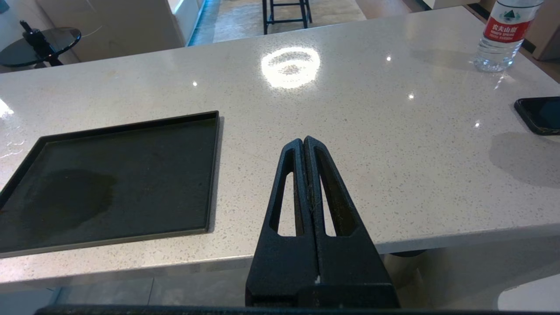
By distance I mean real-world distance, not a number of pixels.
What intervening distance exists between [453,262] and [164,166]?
0.836 m

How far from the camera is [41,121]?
1.924 feet

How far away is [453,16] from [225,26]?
2427 millimetres

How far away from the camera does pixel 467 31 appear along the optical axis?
624mm

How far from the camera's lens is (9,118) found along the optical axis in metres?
0.606

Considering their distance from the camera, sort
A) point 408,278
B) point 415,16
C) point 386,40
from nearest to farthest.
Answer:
point 386,40 → point 415,16 → point 408,278

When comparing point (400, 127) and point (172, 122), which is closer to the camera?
point (400, 127)

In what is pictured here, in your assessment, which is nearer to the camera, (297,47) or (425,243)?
(425,243)

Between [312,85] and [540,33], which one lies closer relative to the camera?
[312,85]

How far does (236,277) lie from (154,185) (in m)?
0.826

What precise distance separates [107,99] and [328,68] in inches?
19.26

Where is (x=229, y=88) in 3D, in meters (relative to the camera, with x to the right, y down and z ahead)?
(-0.110, -0.151, 0.587)

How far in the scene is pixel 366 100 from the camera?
510 mm

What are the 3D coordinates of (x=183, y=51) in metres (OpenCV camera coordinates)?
(-0.256, -0.283, 0.723)

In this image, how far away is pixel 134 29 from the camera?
1.993m

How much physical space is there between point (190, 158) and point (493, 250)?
2.300 feet

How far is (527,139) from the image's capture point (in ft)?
1.363

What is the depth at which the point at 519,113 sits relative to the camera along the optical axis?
0.446m

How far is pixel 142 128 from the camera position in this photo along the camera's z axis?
525 millimetres

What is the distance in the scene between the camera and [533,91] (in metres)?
0.481

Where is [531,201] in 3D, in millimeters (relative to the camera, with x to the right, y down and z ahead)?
(319, 52, 353)

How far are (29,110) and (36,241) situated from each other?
394 millimetres

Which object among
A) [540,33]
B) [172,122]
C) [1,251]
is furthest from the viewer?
[540,33]
